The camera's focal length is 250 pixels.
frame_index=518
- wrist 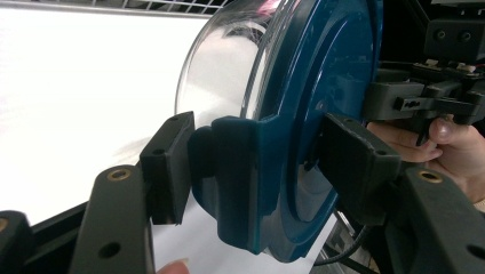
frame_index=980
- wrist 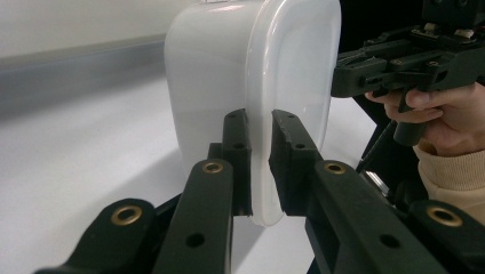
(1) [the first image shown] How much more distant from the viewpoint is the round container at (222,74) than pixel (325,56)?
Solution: around 30 mm
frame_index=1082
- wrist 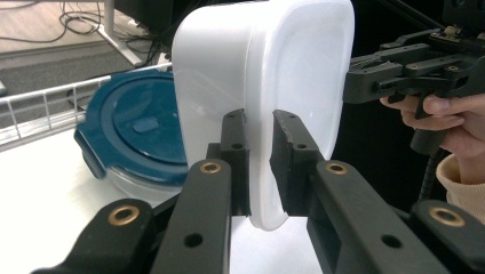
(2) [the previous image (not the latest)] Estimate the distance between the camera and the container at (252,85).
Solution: around 119 mm
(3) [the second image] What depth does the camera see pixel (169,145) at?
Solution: around 235 mm
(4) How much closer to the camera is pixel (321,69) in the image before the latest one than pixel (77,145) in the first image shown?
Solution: 140 mm
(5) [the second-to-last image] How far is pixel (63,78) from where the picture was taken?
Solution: around 211 mm
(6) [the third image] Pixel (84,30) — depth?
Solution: around 1840 mm
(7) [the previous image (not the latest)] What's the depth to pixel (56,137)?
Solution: around 185 mm
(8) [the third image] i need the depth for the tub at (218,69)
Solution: around 127 mm
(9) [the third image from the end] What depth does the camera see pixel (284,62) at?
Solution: around 86 mm
